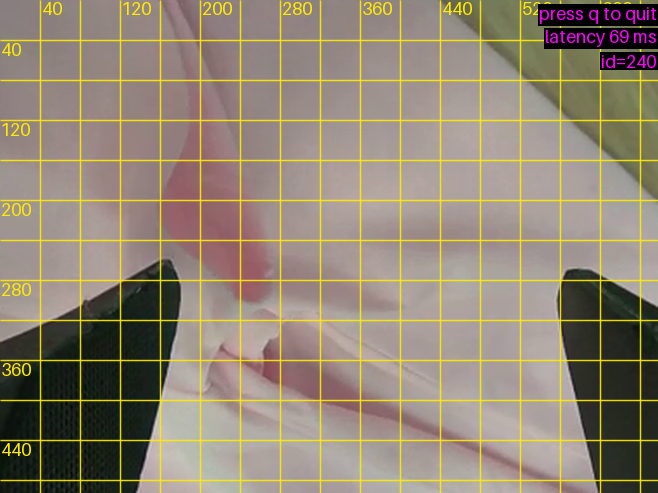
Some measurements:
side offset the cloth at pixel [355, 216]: left 0.7 centimetres
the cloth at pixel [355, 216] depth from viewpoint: 22.9 centimetres
